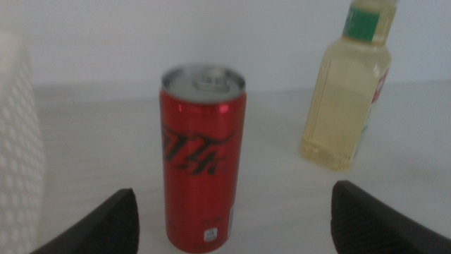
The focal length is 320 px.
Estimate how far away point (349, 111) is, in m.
0.33
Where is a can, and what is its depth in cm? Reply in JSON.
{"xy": [203, 159], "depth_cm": 20.4}
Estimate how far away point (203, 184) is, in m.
0.22
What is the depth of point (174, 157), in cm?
20.8
